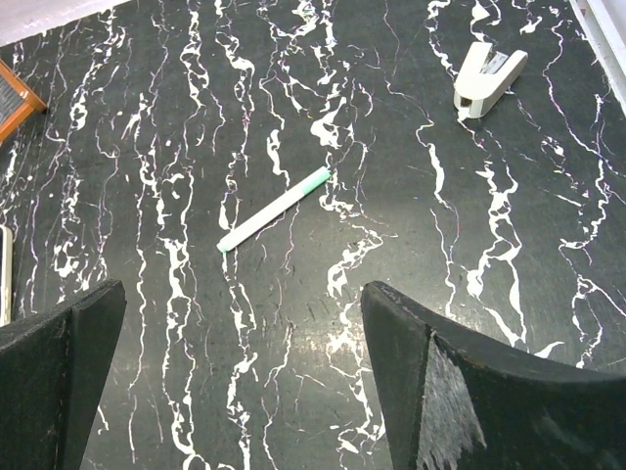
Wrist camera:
Prompt: What is the separation between the fingertips and the white stapler @ [491, 70]? Give it in metres. Tell me briefly.
Response: About 0.334 metres.

